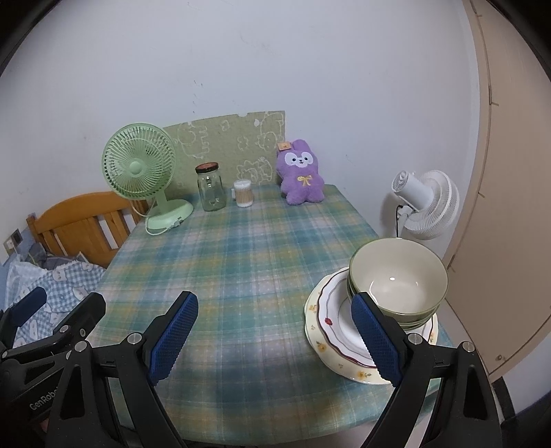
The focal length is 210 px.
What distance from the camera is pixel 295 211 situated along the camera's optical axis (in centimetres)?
60.6

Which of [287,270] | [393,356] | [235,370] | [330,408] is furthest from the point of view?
[287,270]

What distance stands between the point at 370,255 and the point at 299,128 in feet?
1.840

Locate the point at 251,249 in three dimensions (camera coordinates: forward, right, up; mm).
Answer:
(474, -49, -29)

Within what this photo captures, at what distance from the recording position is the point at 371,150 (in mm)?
715

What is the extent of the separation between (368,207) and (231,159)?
23.67 inches

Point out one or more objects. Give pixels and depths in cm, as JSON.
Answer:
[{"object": "stacked bowls", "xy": [399, 279], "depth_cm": 24.6}]

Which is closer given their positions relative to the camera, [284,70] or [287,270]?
[287,270]

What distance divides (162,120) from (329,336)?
0.765 meters

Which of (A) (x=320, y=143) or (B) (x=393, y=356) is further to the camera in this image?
(A) (x=320, y=143)

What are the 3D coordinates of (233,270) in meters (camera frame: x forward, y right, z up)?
(0.420, -0.082, -0.068)

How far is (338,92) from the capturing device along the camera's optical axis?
586mm

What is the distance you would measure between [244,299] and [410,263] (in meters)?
0.272

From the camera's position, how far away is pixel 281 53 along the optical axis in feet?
1.627

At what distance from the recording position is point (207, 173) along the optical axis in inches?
22.74

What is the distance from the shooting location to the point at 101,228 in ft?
2.435

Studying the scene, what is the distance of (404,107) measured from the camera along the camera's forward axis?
61.3 centimetres

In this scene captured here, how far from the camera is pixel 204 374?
0.792 ft
